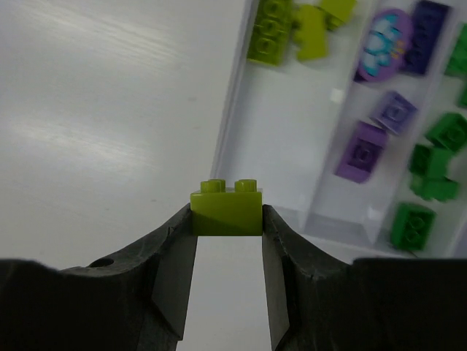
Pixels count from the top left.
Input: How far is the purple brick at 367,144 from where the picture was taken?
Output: 29.2 cm
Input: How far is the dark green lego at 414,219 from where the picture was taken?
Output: 31.4 cm
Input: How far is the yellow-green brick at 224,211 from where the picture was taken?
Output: 13.6 cm
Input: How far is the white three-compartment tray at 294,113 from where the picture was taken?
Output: 30.4 cm
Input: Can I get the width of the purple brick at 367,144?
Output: 3.4 cm
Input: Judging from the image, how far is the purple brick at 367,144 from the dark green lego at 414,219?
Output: 10.4 cm
